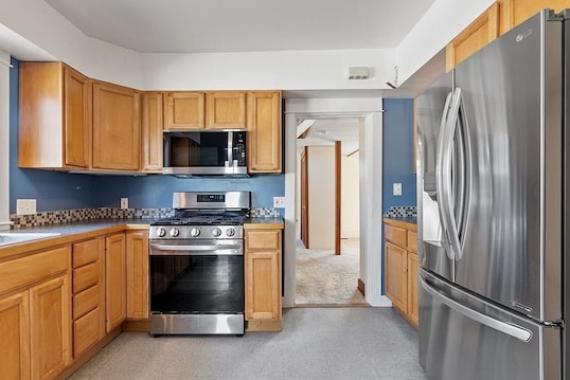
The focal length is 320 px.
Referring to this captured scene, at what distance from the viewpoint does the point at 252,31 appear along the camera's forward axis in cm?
266

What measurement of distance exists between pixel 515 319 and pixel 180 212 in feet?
9.19

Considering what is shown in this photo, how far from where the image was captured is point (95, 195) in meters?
3.23

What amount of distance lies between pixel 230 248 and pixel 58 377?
1.33 m

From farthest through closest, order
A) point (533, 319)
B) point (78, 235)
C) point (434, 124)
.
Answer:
point (78, 235) > point (434, 124) > point (533, 319)

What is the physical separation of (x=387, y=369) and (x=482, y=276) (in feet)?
3.75

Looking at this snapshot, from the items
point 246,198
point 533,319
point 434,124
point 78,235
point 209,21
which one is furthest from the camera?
point 246,198

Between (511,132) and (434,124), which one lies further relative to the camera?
(434,124)

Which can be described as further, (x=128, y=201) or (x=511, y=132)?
(x=128, y=201)

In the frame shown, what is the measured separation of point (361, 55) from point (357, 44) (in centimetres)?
12

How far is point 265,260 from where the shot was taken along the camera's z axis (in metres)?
2.66

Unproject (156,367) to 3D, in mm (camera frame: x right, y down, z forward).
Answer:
(-863, 1194, 2129)

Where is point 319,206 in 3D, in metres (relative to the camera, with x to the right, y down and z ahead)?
(0.73, 0.37, 6.87)

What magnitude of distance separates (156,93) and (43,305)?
199cm

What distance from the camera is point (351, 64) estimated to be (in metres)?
3.02

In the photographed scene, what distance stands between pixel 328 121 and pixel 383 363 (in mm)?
3540

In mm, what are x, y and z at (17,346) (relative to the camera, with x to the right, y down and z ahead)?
(-1322, 776, 1563)

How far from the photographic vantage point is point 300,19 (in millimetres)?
2486

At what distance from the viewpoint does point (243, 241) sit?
263cm

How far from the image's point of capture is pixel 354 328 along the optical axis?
8.99 feet

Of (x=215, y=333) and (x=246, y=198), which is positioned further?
(x=246, y=198)

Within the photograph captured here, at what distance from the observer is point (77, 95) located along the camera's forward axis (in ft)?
8.40

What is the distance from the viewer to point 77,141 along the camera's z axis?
2.53 m
